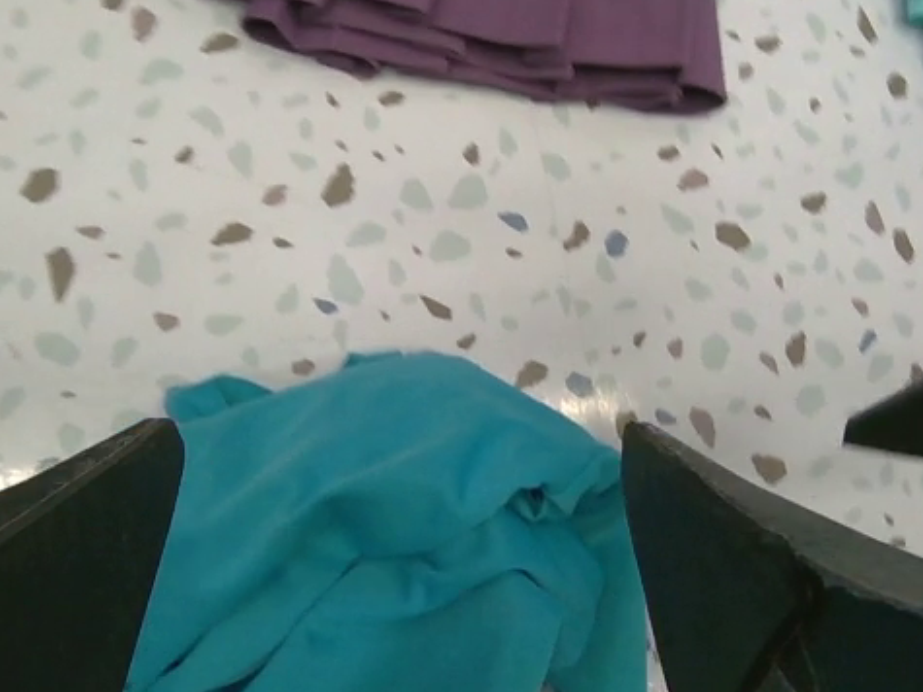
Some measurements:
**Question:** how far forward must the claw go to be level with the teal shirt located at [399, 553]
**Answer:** 27 millimetres

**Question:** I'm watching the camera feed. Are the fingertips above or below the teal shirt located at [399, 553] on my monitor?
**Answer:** above

